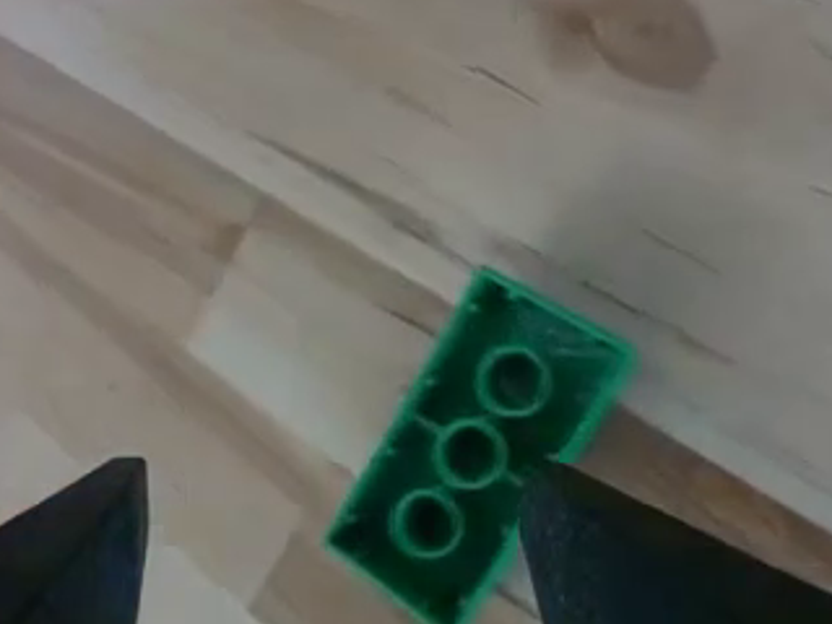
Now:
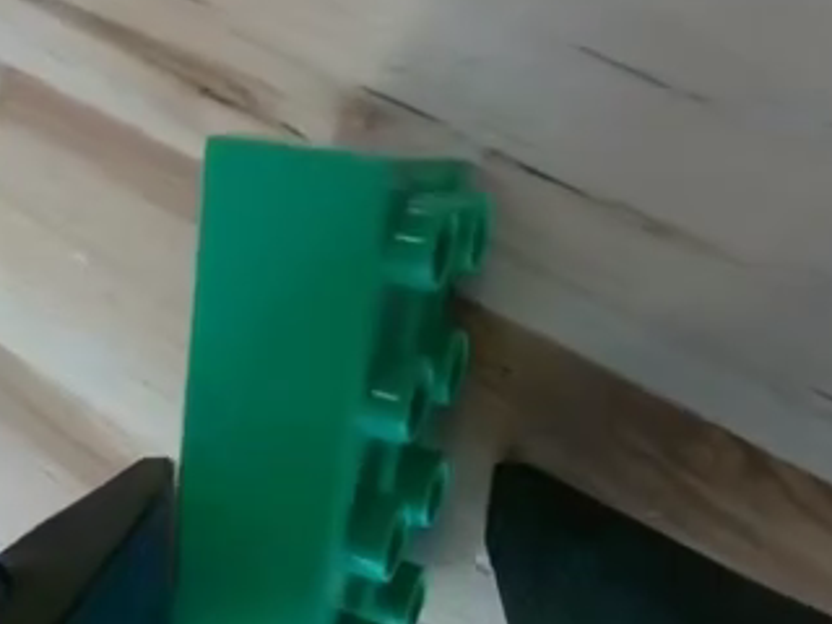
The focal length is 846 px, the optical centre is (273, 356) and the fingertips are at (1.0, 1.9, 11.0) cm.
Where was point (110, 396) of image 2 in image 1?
[304, 423]
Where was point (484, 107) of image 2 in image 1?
[581, 257]
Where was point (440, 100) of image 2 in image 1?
[554, 248]
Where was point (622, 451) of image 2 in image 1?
[653, 471]
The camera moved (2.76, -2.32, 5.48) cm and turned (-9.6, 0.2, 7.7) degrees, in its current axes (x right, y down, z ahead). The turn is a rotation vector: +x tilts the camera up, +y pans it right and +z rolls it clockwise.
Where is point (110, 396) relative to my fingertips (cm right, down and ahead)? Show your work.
Match in image 1: (304, 423)
Lens distortion: small
With the camera's turn undone = (304, 423) rotated by (9.6, -0.2, -7.7) degrees = (300, 277)
Parallax in x = 300 − 110 = 190 px
Pixels from centre = 300 − 273 = 27 px
Depth = (focal length × move right − pixels from centre × move ahead) ÷ parallax = (846 × 2.76 − 27 × 5.48) ÷ 190 = (2334.96 − 147.96) ÷ 190 = 2187 ÷ 190 = 11.5 cm
Right of the camera = (x − centre x) × depth ÷ focal length = (110 − 273) × 11.5 ÷ 846 = -2.2 cm
Down from the camera = (y − centre y) × depth ÷ focal length = (396 − 356) × 11.5 ÷ 846 = 0.5 cm
From the fingertips = (right, down, depth) − fingertips = (-2.2, 0.5, 11.5) − (1.0, 1.9, 11.0) = (-3.2, -1.4, 0.5) cm
Would closing now pinch that exact spot? maybe
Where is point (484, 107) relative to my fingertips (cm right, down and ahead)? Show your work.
Match in image 1: (581, 257)
Lens distortion: small
With the camera's turn undone = (581, 257) rotated by (9.6, -0.2, -7.7) degrees = (563, 67)
Parallax in x = 563 − 484 = 79 px
Pixels from centre = 563 − 273 = 290 px
Depth = (focal length × move right − pixels from centre × move ahead) ÷ parallax = (846 × 2.76 − 290 × 5.48) ÷ 79 = (2334.96 − 1589.2) ÷ 79 = 745.76 ÷ 79 = 9.4 cm
Right of the camera = (x − centre x) × depth ÷ focal length = (484 − 273) × 9.4 ÷ 846 = 2.3 cm
Down from the camera = (y − centre y) × depth ÷ focal length = (107 − 356) × 9.4 ÷ 846 = -2.8 cm
From the fingertips = (right, down, depth) − fingertips = (2.3, -2.8, 9.4) − (1.0, 1.9, 11.0) = (1.3, -4.7, -1.6) cm
Would closing now pinch that exact spot? no
